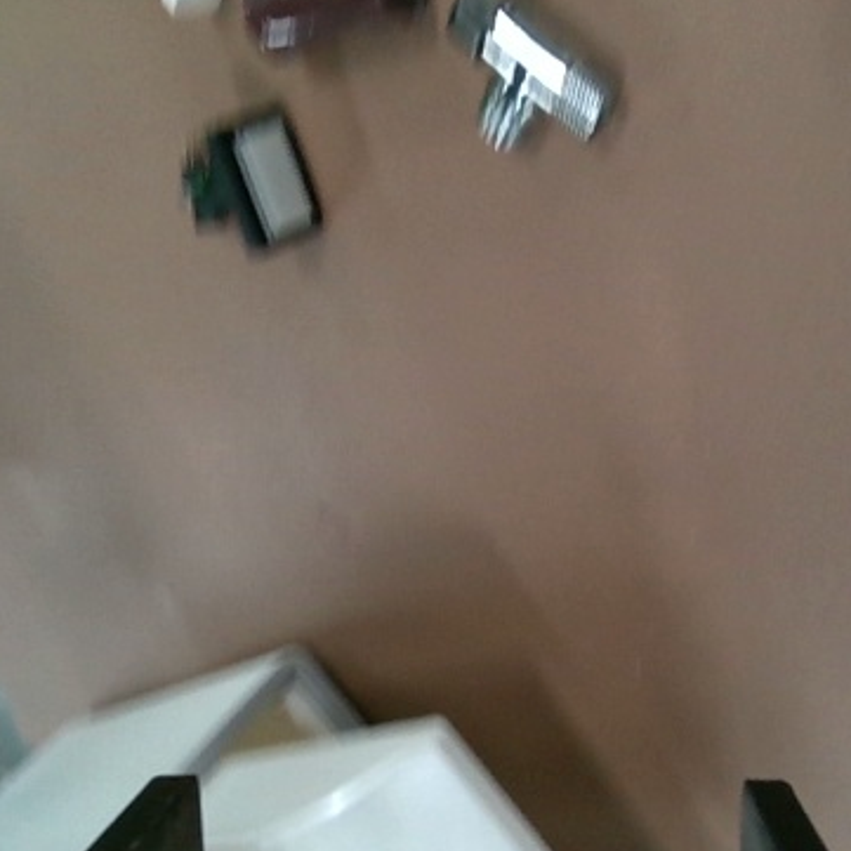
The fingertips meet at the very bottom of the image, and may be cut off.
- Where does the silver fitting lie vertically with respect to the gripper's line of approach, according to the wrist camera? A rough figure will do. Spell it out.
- up: one hundred ninety-four millimetres
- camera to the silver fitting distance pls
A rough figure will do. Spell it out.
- two hundred eighty-four millimetres
